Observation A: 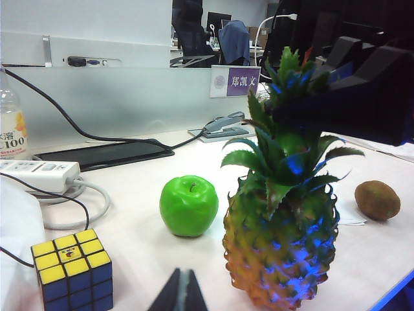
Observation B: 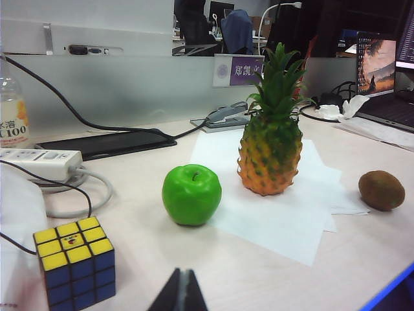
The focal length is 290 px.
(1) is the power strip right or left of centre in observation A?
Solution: left
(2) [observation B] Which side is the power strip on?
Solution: left
